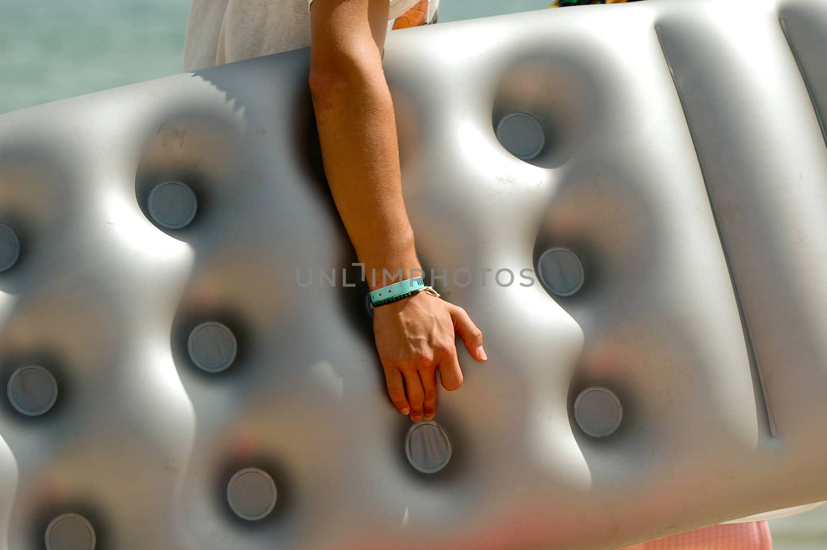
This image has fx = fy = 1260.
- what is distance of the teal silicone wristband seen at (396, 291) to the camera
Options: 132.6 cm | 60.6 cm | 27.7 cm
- 132.6 cm
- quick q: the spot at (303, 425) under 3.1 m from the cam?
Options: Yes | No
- Yes
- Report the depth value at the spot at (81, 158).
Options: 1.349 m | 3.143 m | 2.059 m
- 1.349 m
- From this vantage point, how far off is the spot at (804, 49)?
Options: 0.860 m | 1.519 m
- 1.519 m
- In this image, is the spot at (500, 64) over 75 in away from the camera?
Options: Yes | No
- No
